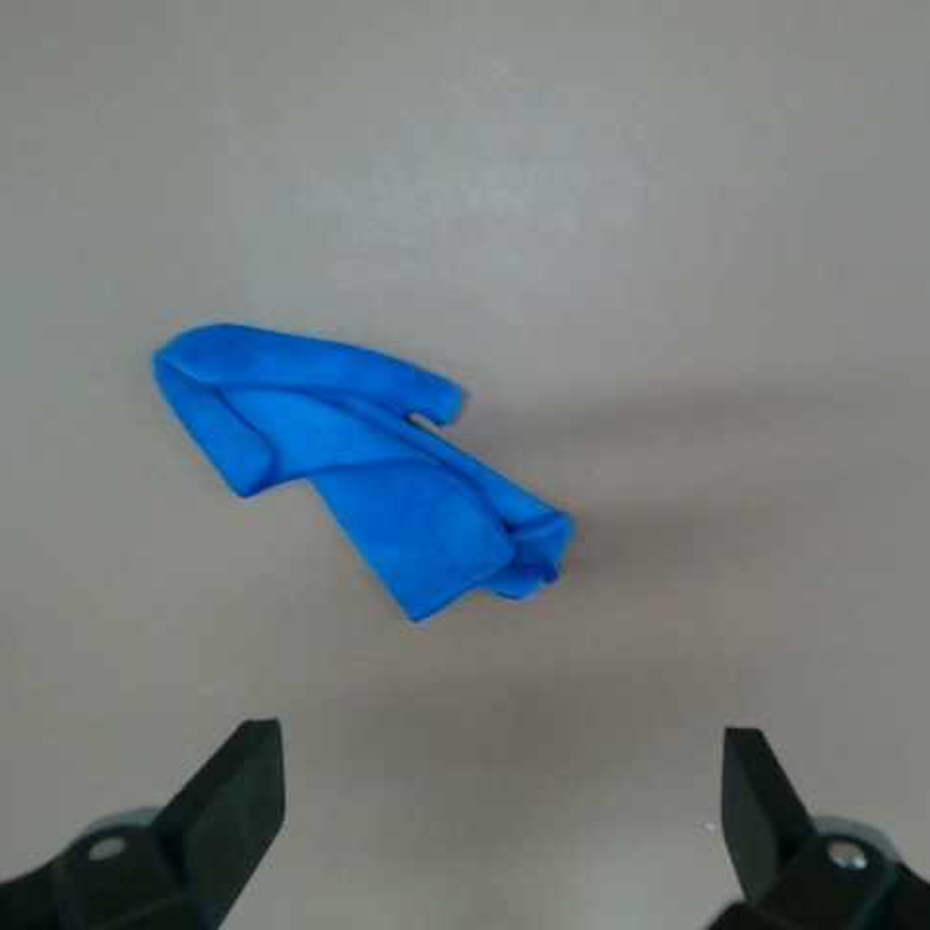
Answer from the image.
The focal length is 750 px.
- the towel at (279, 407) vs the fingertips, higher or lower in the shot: higher
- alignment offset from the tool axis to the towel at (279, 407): 162 millimetres left, 61 millimetres up
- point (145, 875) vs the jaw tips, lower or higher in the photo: lower
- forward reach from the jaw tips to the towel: 318 millimetres
